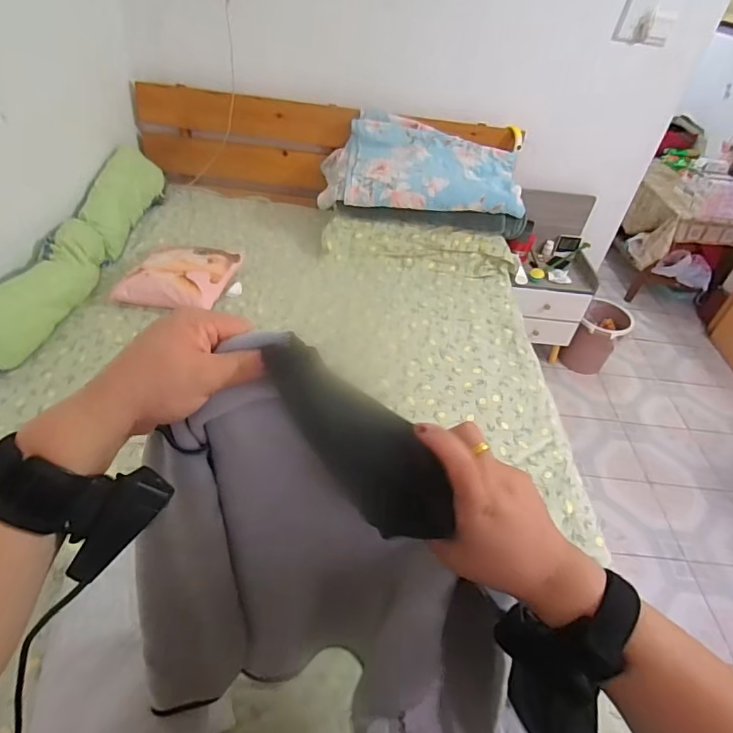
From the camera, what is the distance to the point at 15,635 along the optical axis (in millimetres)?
279

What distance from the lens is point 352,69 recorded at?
178.6 cm

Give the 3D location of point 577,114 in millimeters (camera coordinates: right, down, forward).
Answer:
(773, -926, 1732)

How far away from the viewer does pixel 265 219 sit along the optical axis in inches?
71.62

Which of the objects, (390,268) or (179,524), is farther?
(390,268)

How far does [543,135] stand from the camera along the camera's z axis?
1812 mm

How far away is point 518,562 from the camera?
344 mm

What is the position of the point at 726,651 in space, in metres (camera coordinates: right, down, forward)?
(0.926, 0.731, 1.288)

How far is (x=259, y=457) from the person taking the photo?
1.243 feet

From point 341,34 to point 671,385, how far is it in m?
1.96

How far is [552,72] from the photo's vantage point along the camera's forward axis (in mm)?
1683

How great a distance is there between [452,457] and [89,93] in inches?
72.12

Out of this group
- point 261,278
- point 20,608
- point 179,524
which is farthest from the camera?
point 261,278

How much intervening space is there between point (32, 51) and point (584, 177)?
1.92 m

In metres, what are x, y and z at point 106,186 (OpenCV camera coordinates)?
(-0.827, -0.574, 1.480)

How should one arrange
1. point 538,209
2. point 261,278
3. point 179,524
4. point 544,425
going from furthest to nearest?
point 538,209, point 261,278, point 544,425, point 179,524

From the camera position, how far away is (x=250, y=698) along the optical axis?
75.4 centimetres

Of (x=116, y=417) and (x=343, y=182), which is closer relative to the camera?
(x=116, y=417)

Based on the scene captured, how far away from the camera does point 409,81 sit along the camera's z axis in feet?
5.99

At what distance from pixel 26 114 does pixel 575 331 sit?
2027 millimetres

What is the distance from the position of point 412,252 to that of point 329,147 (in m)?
0.54

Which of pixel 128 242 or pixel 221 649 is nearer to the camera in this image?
pixel 221 649

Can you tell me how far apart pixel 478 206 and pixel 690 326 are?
148.8 cm
